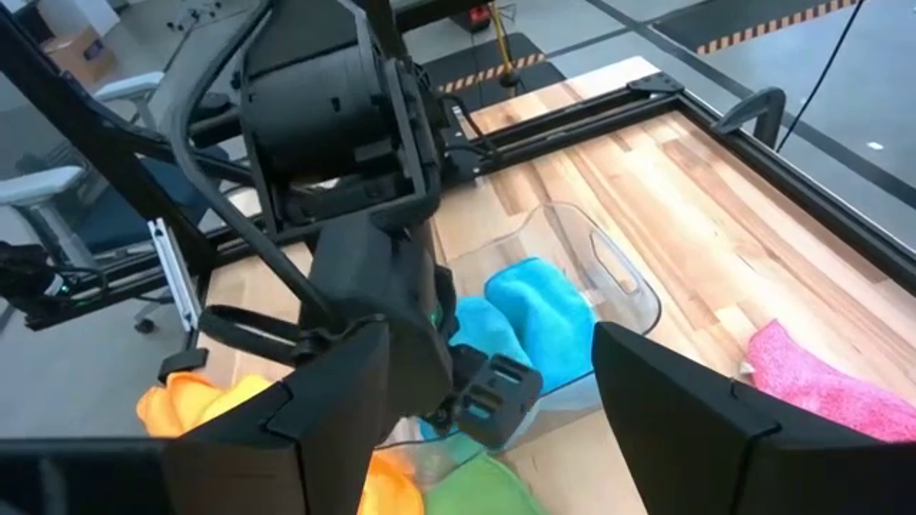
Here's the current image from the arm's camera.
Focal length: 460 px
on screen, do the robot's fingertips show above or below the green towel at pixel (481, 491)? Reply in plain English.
The robot's fingertips appear above the green towel at pixel (481, 491) in the image.
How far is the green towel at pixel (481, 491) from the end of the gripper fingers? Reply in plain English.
Distance from the fingertips to the green towel: 12.4 inches.
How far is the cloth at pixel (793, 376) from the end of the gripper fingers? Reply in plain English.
Distance from the fingertips to the cloth at pixel (793, 376): 15.0 inches.
